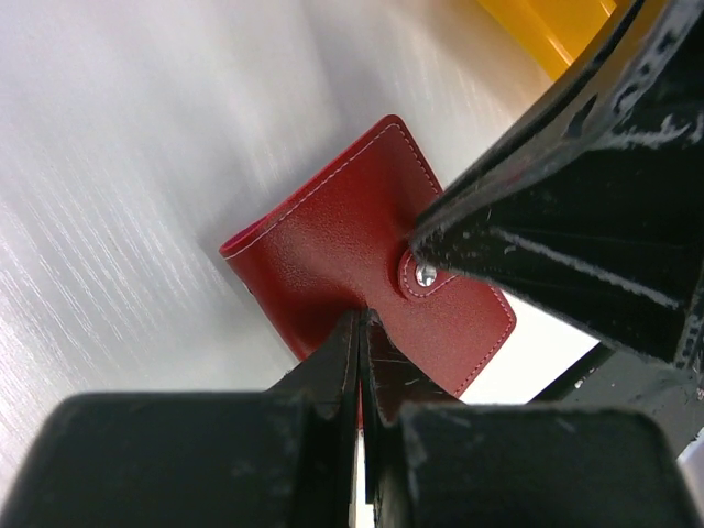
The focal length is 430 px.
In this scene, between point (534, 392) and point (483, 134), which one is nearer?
point (483, 134)

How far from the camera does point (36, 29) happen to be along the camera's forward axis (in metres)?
0.108

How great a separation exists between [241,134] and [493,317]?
12.0 cm

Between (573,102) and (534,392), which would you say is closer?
(573,102)

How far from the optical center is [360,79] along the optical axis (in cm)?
15.2

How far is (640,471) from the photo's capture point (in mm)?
30

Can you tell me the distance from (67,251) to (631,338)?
15.0 centimetres

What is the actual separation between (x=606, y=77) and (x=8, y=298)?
0.484ft

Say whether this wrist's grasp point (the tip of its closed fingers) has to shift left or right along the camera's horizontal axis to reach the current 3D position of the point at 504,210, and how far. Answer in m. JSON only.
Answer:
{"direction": "right", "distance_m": 0.037}

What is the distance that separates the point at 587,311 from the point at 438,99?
0.100m

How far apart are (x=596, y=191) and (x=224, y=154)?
104 millimetres

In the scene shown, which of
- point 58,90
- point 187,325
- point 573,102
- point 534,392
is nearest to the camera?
point 573,102

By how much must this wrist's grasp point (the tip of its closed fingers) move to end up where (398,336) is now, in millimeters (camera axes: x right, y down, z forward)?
(14, 6, 5)

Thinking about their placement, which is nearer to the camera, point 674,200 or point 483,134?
point 674,200

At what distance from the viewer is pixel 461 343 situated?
169mm

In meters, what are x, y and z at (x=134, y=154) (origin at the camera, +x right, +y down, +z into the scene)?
(-0.064, -0.032, 0.122)

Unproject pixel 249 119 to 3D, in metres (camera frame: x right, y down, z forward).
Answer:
(-0.034, -0.046, 0.136)

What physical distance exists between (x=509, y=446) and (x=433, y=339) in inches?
5.24

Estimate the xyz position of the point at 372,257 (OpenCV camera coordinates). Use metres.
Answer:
(0.005, -0.002, 0.145)

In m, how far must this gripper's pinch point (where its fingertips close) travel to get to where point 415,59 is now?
0.100

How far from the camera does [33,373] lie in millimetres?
118

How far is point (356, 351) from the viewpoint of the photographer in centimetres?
10.4

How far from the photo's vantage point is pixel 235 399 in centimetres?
3.4

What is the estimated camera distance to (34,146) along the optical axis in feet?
0.364

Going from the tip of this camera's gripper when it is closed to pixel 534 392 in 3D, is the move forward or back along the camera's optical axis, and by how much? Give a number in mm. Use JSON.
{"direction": "forward", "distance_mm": 73}

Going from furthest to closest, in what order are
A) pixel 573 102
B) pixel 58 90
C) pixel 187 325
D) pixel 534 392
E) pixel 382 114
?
pixel 534 392 → pixel 382 114 → pixel 187 325 → pixel 58 90 → pixel 573 102

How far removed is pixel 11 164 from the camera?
0.109 metres
